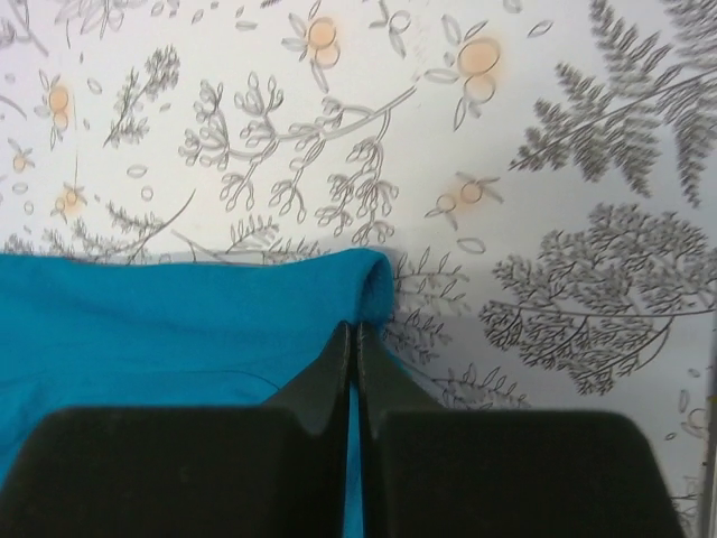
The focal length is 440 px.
**How far off are the gripper fingertips from the teal cloth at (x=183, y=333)? [cm] Just the number.**
8.7

